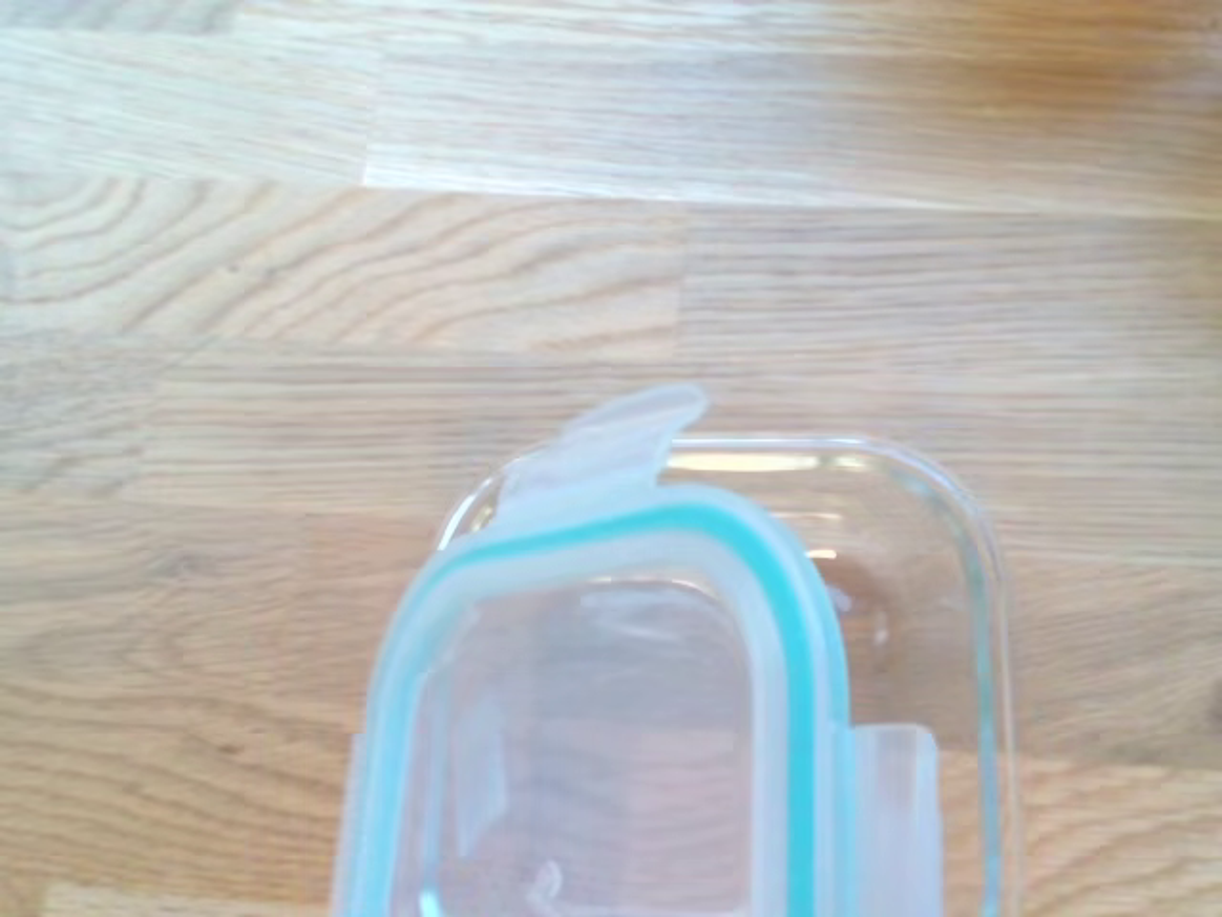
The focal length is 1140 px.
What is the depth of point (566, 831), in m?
0.29
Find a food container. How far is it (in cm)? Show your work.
Pixel: (642, 711)
Edge pixels: (384, 651), (1005, 651)
Apparent size = 1005 - 384 = 621 px
Real size ≈ 16.5 cm
Depth = focal length * real size / apparent size = 1140 * 16.5 / 621 = 30.3 cm
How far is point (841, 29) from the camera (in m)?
0.36
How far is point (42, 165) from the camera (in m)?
0.36
